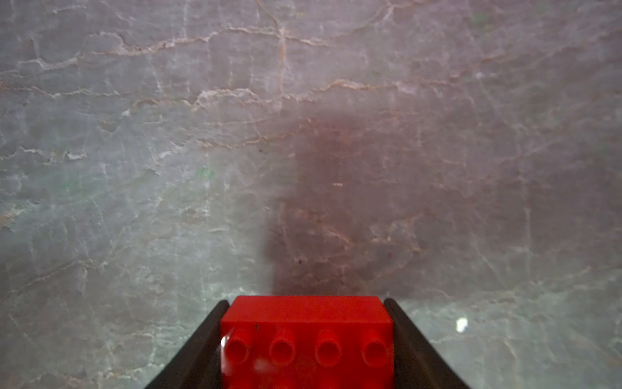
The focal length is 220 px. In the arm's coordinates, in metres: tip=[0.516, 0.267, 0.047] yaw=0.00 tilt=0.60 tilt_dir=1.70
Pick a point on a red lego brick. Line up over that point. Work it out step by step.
Red lego brick: at (306, 337)
Where the gripper would land: (308, 314)
Offset right in the image: about 0.002 m
Offset up in the image: about 0.002 m
Image right, in the arm's axes = (cos(yaw), sin(yaw)) = (cos(0.00), sin(0.00)) = (1.000, 0.000)
Image up, in the arm's axes = (-sin(yaw), cos(yaw)) = (0.000, 1.000)
Move = offset right * image right + offset up * image up = 0.002 * (1.000, 0.000) + 0.002 * (0.000, 1.000) = (0.002, 0.002) m
Target = tip + move = (0.516, 0.267) + (0.002, 0.002) = (0.518, 0.269) m
Distance to move = sqrt(0.002^2 + 0.002^2) = 0.003 m
Already lined up (within 0.02 m)? 0.003 < 0.02, so yes
